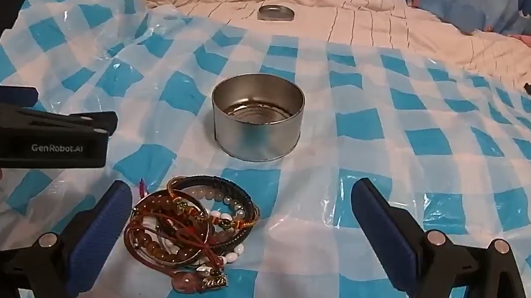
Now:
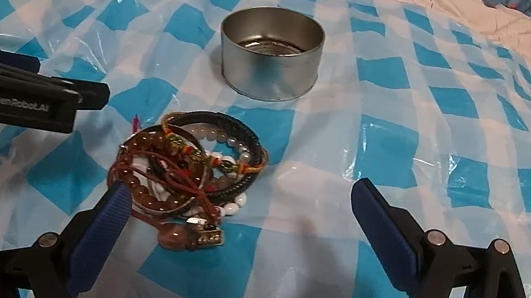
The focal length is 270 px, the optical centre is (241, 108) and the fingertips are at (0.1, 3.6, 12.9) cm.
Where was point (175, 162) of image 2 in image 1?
[181, 221]
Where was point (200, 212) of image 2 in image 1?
[206, 261]
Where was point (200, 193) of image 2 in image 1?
[206, 246]
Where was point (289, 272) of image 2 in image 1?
out of view
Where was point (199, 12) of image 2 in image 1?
[190, 80]
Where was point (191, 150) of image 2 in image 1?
[195, 212]
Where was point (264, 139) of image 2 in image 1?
[255, 197]
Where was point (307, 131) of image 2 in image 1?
[292, 187]
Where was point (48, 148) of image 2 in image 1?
[66, 208]
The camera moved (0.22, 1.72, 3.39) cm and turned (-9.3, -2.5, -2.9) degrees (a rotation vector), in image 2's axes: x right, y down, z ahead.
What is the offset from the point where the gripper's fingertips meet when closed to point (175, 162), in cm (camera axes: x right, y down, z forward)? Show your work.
In image 1: (181, 221)
Lens distortion: too large to triangulate
Depth ≈ 16.7 cm
Right of the camera = (x − centre x) × depth ÷ focal length = (175 − 241) × 16.7 ÷ 270 = -4.1 cm
Down from the camera = (y − centre y) × depth ÷ focal length = (162 − 108) × 16.7 ÷ 270 = 3.3 cm
From the fingertips = (right, down, depth) − fingertips = (-4.1, 3.3, 16.7) − (0.1, 3.6, 12.9) = (-4.2, -0.3, 3.8) cm
Is that point where the fingertips would close? no
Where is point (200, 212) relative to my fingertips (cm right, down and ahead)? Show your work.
In image 1: (206, 261)
Lens distortion: too large to triangulate
Depth ≈ 14.4 cm
Right of the camera ≈ -2.3 cm
Down from the camera ≈ 5.9 cm
From the fingertips = (right, down, depth) − fingertips = (-2.3, 5.9, 14.4) − (0.1, 3.6, 12.9) = (-2.4, 2.3, 1.5) cm
Is that point where the fingertips would close? no
